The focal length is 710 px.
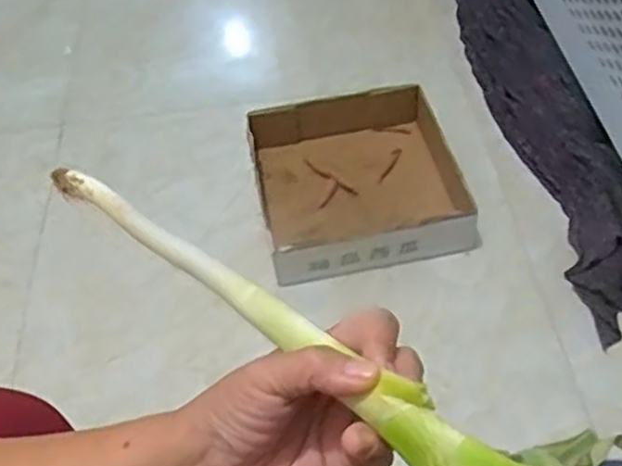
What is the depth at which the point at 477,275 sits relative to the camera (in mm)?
1104

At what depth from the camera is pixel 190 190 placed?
133.5 centimetres

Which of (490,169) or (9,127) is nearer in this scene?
(490,169)

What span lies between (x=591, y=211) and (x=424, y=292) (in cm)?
28.8

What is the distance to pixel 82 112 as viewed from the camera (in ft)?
5.234

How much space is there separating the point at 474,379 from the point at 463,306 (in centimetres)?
11.9

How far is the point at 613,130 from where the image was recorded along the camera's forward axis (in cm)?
116.0

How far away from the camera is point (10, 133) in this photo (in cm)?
151.7

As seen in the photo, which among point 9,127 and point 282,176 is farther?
point 9,127

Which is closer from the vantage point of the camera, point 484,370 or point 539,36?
point 484,370

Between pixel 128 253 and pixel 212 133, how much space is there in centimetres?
32.6

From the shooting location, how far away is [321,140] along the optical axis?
4.360 feet

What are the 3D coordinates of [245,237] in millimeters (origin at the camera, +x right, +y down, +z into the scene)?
(-110, 8, 1188)

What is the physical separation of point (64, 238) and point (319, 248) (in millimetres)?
459

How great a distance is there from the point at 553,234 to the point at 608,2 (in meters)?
0.400

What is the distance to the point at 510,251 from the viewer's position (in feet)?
3.678

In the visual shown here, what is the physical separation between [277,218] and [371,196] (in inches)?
6.57

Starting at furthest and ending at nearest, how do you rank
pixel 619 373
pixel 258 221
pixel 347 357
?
pixel 258 221 → pixel 619 373 → pixel 347 357

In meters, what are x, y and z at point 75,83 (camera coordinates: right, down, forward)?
(-0.537, -0.340, 1.624)

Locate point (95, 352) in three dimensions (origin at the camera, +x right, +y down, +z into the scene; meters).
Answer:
(-0.342, 0.189, 1.126)

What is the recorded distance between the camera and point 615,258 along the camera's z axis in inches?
40.97

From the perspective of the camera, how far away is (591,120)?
1.244 m

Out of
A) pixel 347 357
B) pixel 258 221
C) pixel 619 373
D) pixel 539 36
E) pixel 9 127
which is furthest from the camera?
pixel 9 127
